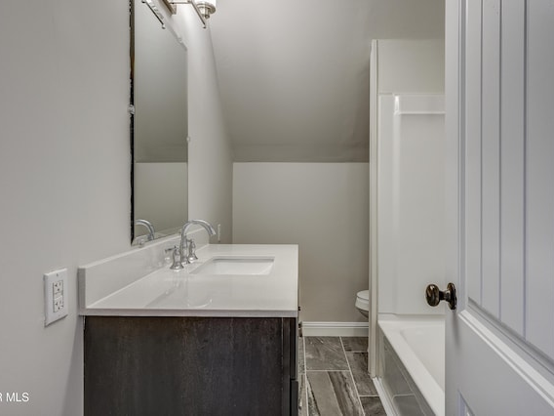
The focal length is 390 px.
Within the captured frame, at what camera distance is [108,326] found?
108 cm

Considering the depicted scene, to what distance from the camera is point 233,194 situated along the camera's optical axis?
3.43 m

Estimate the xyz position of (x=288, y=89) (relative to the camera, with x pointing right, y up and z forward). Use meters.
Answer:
(0.09, 0.89, 2.88)

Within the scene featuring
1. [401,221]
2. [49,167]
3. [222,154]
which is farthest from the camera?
[222,154]

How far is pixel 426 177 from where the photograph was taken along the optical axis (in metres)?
2.50

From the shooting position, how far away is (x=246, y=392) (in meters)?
1.03

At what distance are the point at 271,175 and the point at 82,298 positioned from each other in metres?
2.44

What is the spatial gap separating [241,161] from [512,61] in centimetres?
282

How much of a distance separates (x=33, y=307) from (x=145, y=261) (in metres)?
0.63

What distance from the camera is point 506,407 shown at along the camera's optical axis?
697 millimetres

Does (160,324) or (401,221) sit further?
(401,221)

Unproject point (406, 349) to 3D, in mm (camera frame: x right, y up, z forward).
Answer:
(729, -793, 2143)

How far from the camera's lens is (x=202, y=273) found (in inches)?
70.7

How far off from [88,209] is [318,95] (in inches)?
84.9

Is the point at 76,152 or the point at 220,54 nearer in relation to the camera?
the point at 76,152

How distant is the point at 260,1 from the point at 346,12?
55 centimetres

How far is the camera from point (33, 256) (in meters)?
0.89

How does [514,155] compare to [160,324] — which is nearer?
[514,155]

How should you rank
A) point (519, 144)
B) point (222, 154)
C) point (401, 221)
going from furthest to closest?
point (222, 154)
point (401, 221)
point (519, 144)

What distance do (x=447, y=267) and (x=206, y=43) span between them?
2124mm

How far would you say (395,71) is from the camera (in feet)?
8.22

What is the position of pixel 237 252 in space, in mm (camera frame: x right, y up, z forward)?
(-219, -248, 2164)

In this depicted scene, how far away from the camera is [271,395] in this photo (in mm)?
1028
